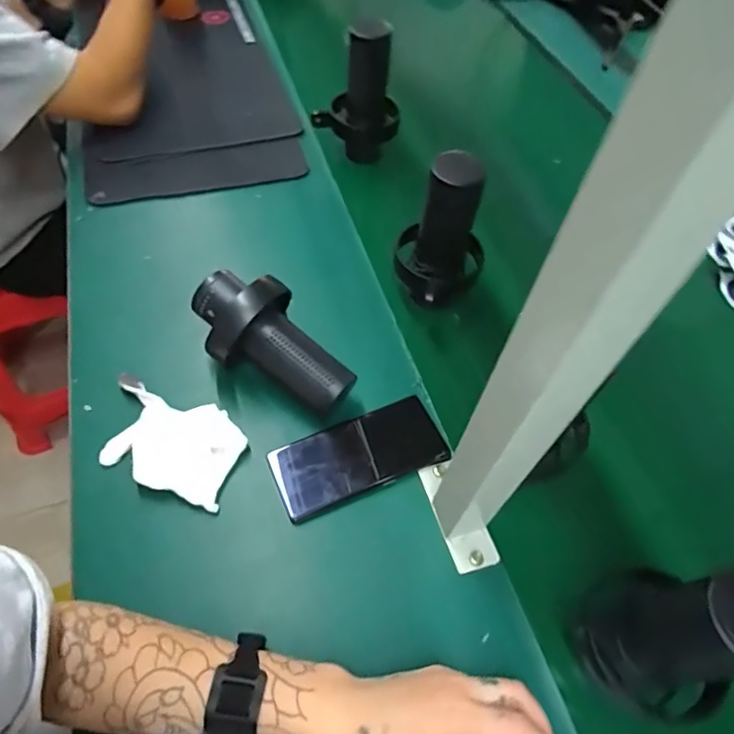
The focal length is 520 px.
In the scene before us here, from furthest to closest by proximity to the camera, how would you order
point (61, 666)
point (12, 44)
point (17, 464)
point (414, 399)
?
point (17, 464)
point (12, 44)
point (414, 399)
point (61, 666)

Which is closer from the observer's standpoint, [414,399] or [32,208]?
[414,399]

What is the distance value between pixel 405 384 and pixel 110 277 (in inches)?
14.05

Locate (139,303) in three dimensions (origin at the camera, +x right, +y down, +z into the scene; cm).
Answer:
(-25.6, -7.2, 59.0)

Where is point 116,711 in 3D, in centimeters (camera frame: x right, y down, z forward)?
(-16.0, 21.9, 33.5)

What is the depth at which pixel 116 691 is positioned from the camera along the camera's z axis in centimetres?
33.4

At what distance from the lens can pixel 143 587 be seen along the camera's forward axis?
0.428 metres

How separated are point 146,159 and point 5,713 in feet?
2.147

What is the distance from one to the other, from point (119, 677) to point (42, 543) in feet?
3.460

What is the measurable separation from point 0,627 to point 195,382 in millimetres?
306

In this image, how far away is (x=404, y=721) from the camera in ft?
1.125

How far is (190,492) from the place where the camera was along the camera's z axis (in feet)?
1.524

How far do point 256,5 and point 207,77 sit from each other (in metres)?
0.381

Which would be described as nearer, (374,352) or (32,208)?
(374,352)

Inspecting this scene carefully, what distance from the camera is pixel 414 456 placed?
1.632 ft

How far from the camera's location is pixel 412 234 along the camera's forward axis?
602 mm

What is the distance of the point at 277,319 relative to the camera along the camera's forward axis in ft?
1.709

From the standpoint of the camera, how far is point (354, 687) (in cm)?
36.1

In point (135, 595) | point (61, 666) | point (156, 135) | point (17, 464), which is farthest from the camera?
point (17, 464)

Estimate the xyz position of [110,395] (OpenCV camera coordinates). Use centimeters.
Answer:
(-25.6, 2.9, 52.3)

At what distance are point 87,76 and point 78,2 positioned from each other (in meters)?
0.254

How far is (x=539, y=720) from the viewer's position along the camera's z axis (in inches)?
14.11

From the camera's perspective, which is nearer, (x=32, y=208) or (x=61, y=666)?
(x=61, y=666)
